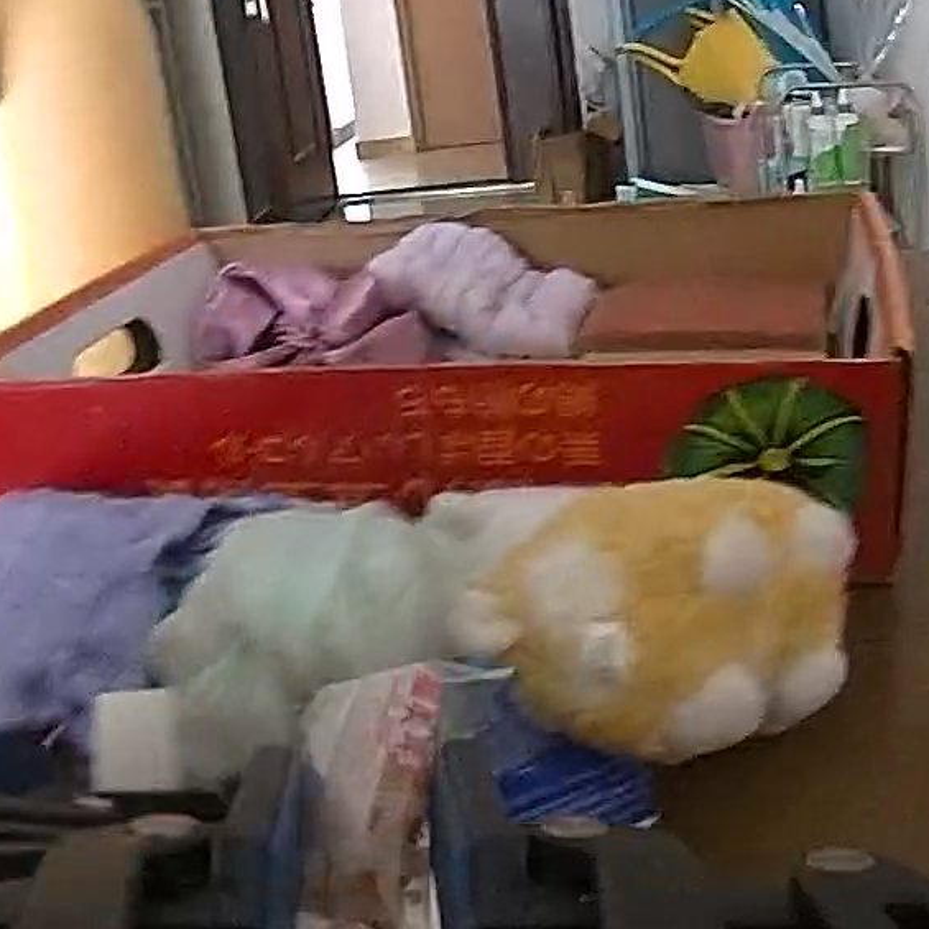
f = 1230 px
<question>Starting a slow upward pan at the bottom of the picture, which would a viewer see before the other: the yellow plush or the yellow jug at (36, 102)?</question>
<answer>the yellow plush</answer>
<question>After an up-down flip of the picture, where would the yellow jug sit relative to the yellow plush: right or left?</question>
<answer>left</answer>
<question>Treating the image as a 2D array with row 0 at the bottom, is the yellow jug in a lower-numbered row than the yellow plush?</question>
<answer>no</answer>
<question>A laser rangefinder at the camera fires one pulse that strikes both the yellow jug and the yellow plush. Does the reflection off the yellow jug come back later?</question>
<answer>yes</answer>
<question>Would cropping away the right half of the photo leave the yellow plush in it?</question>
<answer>no</answer>
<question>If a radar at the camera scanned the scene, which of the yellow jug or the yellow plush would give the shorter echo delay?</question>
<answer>the yellow plush</answer>
